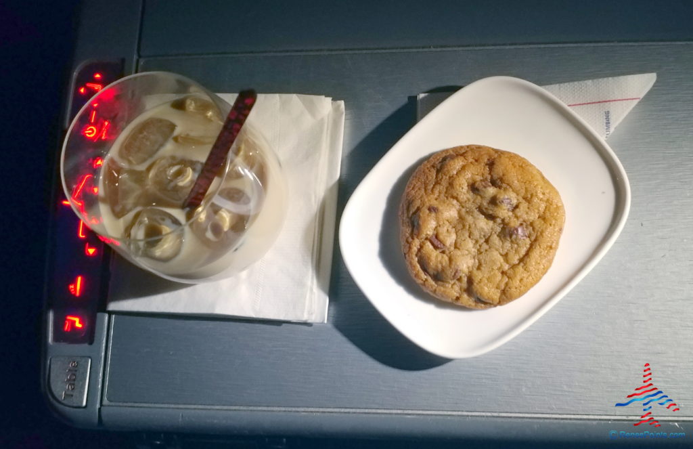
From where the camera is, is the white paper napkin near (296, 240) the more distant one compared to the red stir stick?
Yes.

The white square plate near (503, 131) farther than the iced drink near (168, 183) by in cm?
5.9

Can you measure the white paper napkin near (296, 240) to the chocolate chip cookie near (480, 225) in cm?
9.8

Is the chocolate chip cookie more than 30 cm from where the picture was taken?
Yes.

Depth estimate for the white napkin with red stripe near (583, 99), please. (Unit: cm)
39.0

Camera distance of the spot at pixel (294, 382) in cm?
38.7

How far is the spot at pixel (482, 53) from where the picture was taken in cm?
40.9

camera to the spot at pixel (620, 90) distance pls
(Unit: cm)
38.6

